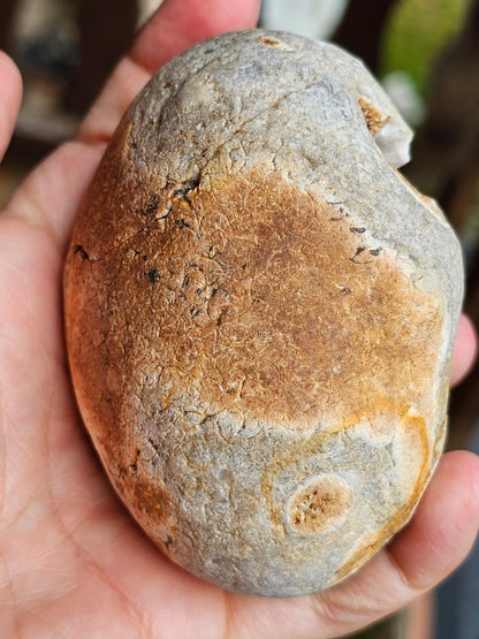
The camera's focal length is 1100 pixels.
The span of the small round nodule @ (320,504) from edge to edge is 1 centimetre.
